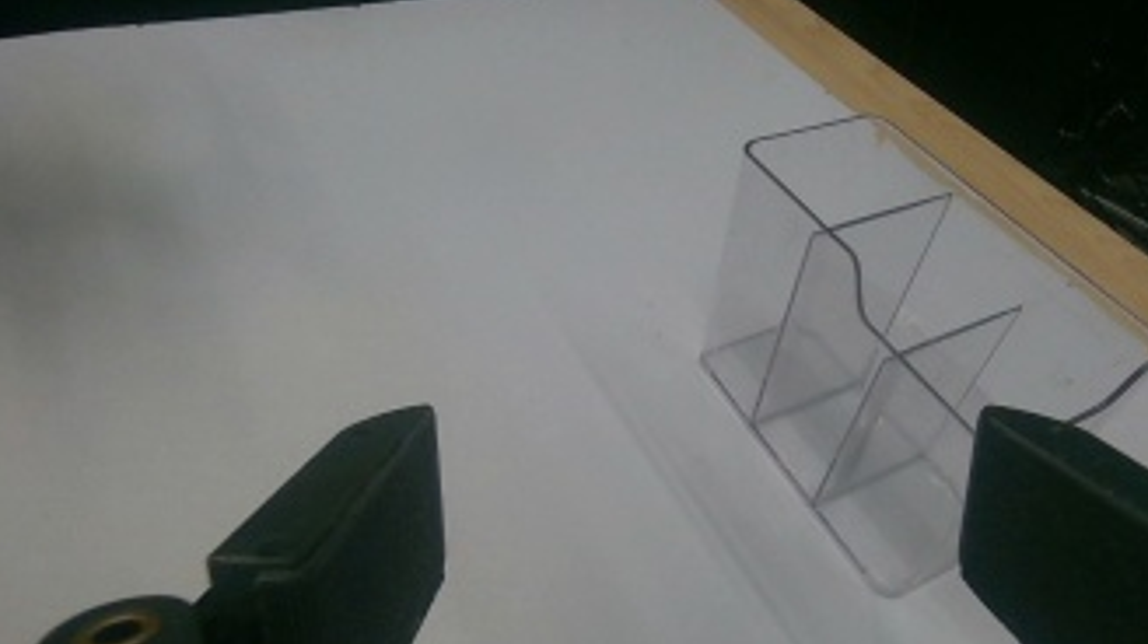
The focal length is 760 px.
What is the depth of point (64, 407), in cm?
27.9
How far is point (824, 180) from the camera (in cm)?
28.3
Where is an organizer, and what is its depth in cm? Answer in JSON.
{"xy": [904, 316], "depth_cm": 29.1}
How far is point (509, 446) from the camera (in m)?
0.290
